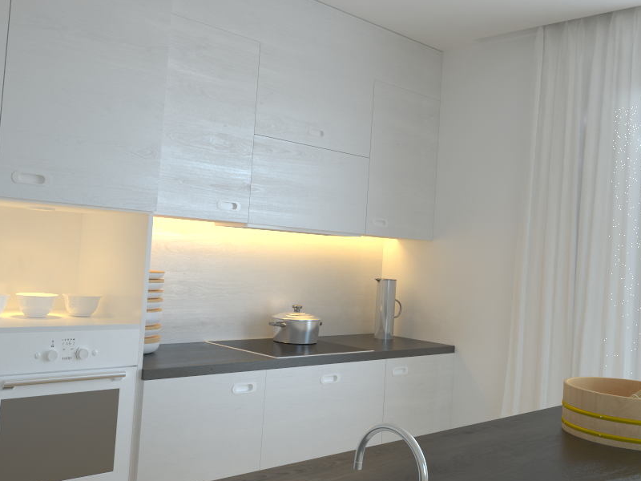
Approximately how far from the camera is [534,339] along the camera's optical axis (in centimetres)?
366

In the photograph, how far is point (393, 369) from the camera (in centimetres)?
372

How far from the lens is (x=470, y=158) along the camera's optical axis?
4.09 m

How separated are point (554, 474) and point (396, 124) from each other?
262 cm

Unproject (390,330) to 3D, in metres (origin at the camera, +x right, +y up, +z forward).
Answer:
(0.42, -0.53, 4.22)

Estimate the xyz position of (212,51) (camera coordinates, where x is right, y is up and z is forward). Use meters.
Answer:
(-0.48, 0.84, 3.12)

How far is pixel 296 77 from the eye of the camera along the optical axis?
11.4ft

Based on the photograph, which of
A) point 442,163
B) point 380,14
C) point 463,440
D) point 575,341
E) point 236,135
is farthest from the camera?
point 442,163

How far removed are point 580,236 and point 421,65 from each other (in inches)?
54.6

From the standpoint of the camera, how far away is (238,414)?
3.03m

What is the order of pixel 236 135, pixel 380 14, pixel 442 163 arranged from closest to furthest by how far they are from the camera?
pixel 236 135 → pixel 380 14 → pixel 442 163

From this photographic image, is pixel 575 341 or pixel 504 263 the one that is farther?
pixel 504 263

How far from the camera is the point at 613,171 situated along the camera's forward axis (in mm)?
3397

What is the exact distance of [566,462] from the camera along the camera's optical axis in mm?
1774

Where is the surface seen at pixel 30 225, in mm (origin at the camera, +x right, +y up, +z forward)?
(-1210, 63, 2974)

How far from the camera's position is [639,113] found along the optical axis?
132 inches

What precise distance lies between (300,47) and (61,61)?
4.40 feet

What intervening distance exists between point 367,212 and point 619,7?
1.61m

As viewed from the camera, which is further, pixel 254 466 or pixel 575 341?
pixel 575 341

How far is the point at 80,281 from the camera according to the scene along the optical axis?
310 centimetres

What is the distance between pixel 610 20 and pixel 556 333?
62.4 inches

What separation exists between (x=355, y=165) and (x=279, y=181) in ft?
1.78
